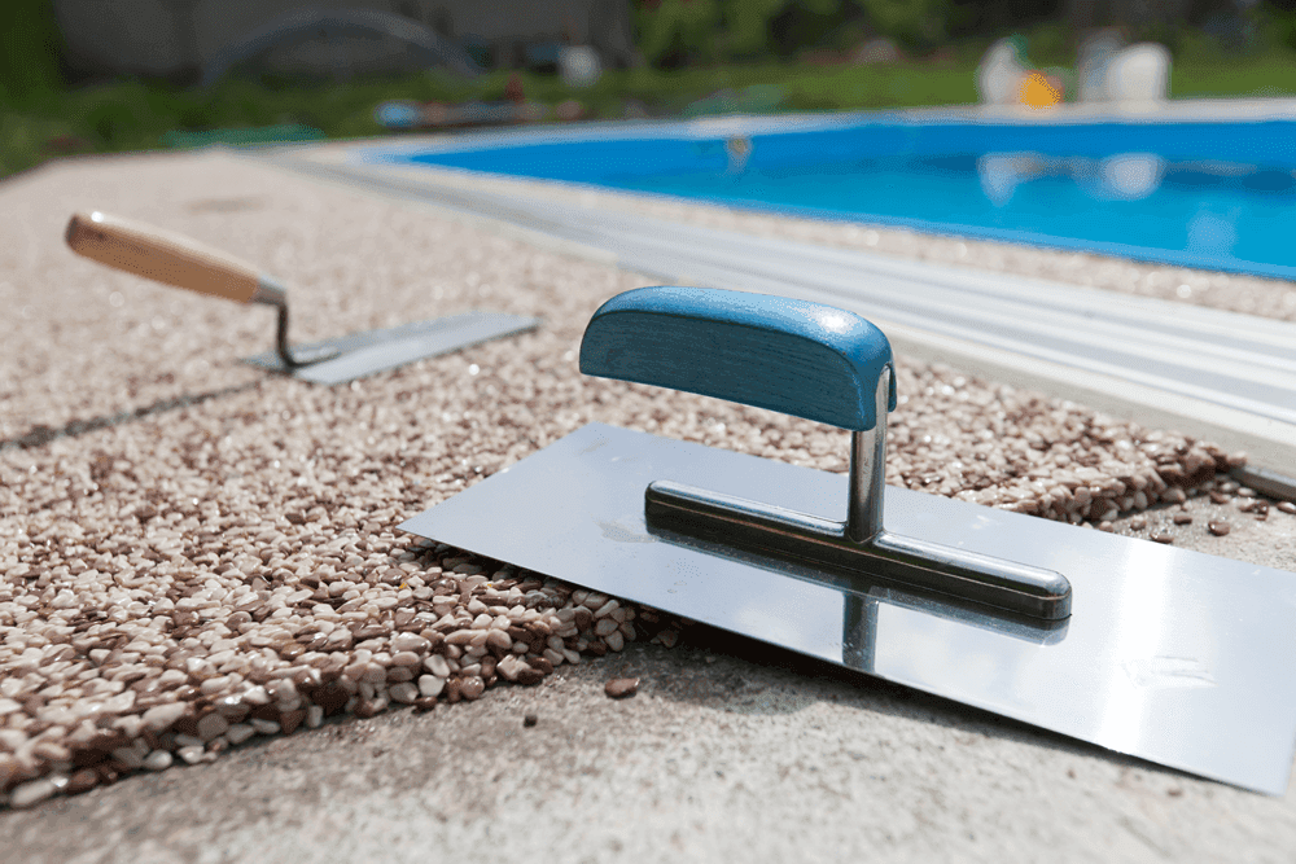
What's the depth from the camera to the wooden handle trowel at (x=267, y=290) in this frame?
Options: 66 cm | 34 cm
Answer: 66 cm
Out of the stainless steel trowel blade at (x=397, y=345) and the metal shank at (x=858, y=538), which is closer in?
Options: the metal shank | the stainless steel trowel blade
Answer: the metal shank
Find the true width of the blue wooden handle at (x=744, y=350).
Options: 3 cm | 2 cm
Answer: 3 cm
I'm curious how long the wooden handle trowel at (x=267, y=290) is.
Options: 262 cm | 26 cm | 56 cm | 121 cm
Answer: 26 cm
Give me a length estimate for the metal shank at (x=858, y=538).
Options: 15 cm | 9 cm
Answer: 15 cm
